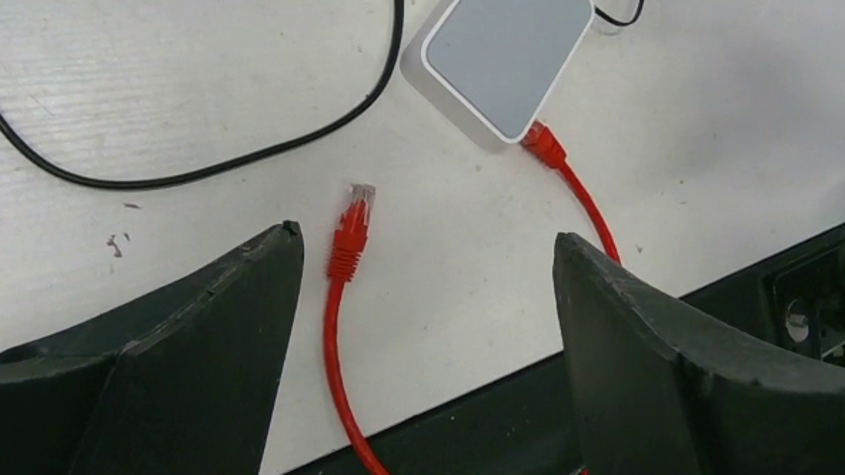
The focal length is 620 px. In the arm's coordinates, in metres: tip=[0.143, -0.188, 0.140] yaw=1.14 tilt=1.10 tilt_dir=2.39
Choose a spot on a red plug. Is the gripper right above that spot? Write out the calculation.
Red plug: pixel (350, 238)
Going straight down, the gripper lands at: (271, 244)
Gap right in the image ≈ 0.033 m
Gap up in the image ≈ 0.003 m
Image right, in the arm's axes = (cos(yaw), sin(yaw)) = (cos(1.14), sin(1.14)) = (0.418, 0.909)
Image up, in the arm's axes = (-sin(yaw), cos(yaw)) = (-0.909, 0.418)
Move = gap right * image right + gap up * image up = 0.033 * (0.418, 0.909) + 0.003 * (-0.909, 0.418) = (0.011, 0.031) m
Target = tip + move = (0.143, -0.188) + (0.011, 0.031) = (0.154, -0.157) m
Distance to move = sqrt(0.011^2 + 0.031^2) = 0.033 m
Lined up (within 0.02 m)? 0.033 >= 0.02, so no
